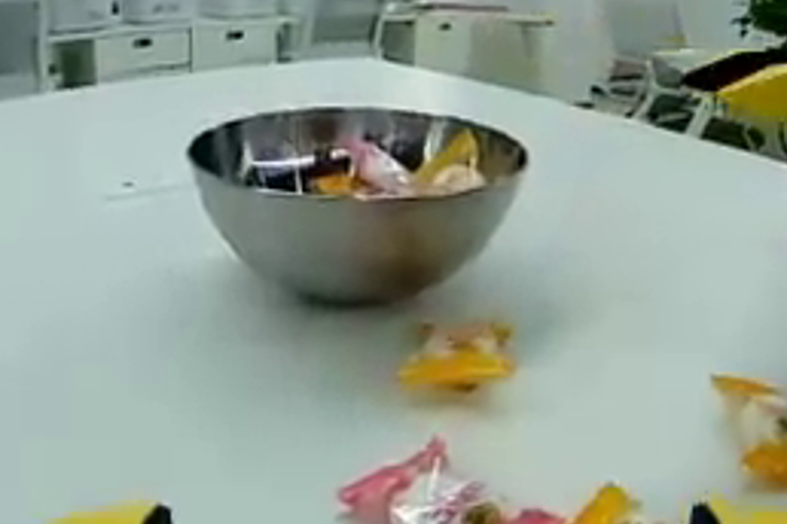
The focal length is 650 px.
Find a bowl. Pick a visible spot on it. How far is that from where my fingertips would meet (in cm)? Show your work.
Where the fingertips would meet: pixel (419, 455), depth ≈ 12.4 cm
Bowl: pixel (334, 248), depth ≈ 30.6 cm
Ahead = object depth − fingertip depth = 30.6 − 12.4 = 18.2 cm
Right of the fingertips ≈ -4.4 cm
Down from the fingertips ≈ -3.1 cm
Total distance = √(ahead² + right² + down²) = √(18.2² + (-4.4)² + (-3.1)²) = 19.0 cm
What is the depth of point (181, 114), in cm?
83.2
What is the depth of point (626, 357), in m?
0.337
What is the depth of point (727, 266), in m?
0.455
